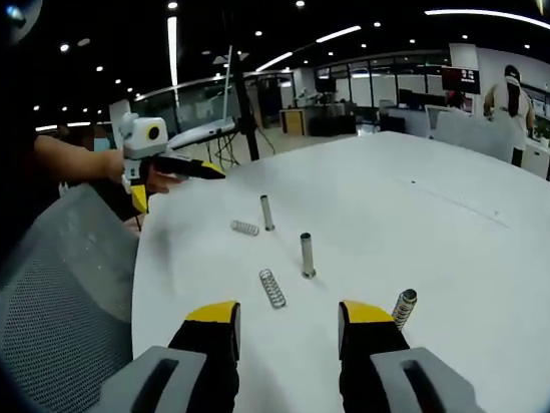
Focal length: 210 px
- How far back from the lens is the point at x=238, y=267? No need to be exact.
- 11 inches
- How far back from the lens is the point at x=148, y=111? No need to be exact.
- 188 inches
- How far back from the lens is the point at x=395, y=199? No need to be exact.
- 14 inches
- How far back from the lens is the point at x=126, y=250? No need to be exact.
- 13 inches
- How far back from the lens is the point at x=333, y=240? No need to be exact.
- 12 inches
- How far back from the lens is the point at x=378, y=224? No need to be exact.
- 12 inches
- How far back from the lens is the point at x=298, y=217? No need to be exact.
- 15 inches
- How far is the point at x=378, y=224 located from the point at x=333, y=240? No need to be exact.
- 3 inches
